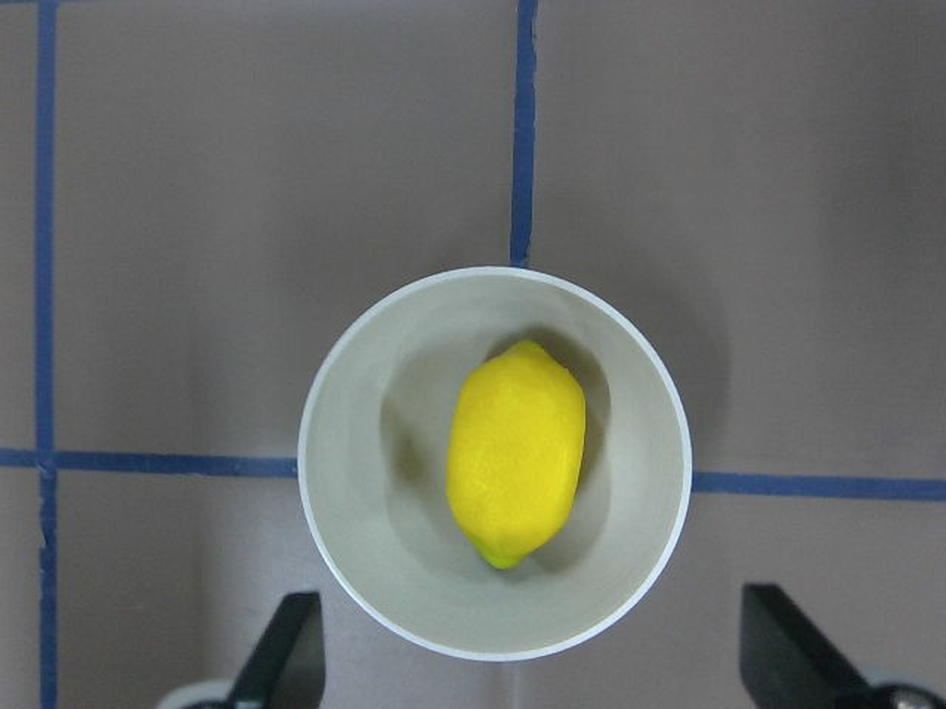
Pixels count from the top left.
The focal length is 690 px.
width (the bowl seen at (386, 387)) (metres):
0.15
